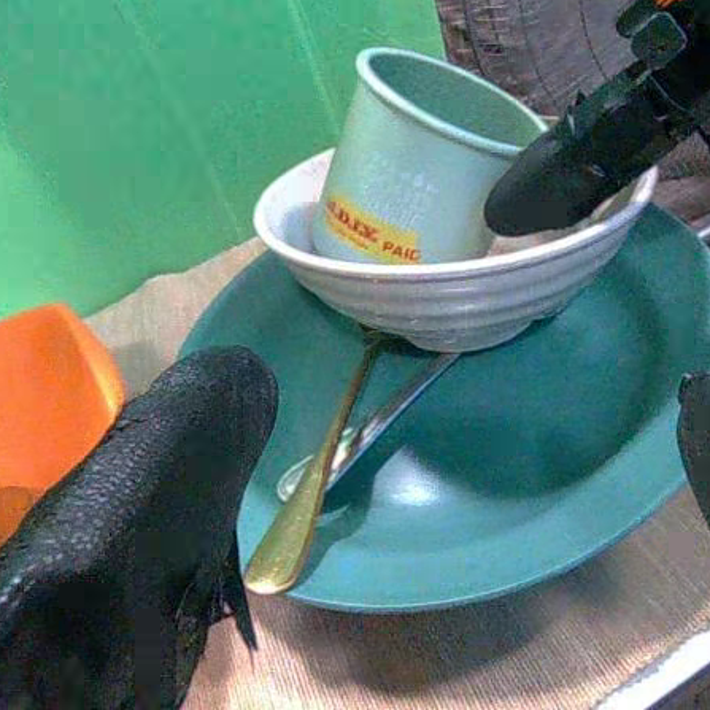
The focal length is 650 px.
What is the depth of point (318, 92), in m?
0.38
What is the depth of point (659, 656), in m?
0.18
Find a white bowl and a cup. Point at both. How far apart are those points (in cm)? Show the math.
White bowl: at (466, 305), depth ≈ 20.9 cm
Cup: at (431, 137), depth ≈ 21.4 cm
Gap in the image plane ≈ 5.7 cm
Depth gap = 21.4 − 20.9 = 0.5 cm
Distance = √(gap in the image plane² + depth gap²) = √(5.7² + 0.5²) = 5.7 cm
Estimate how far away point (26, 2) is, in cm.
29.7
